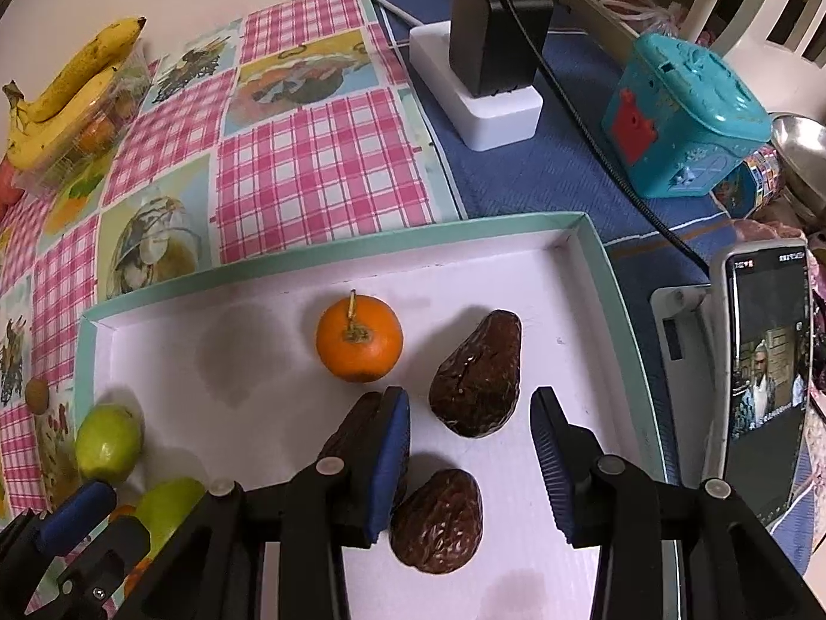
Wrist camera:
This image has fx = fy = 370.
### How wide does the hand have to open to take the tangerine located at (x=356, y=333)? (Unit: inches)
roughly 1.3 in

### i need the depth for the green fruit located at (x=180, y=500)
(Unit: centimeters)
roughly 10.5 cm

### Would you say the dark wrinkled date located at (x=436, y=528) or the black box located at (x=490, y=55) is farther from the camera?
the black box

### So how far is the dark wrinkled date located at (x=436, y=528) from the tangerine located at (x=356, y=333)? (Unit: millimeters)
roughly 76 mm

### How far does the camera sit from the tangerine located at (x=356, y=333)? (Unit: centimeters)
roughly 13.0 cm

